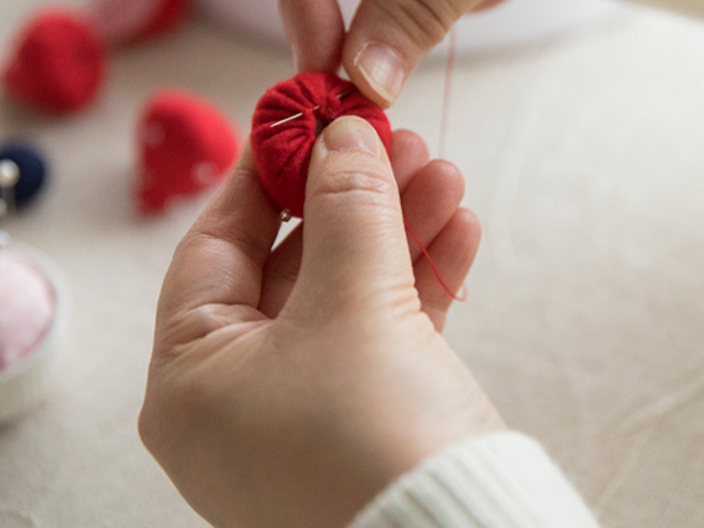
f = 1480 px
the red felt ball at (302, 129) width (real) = 36 millimetres
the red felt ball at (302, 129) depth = 389 millimetres
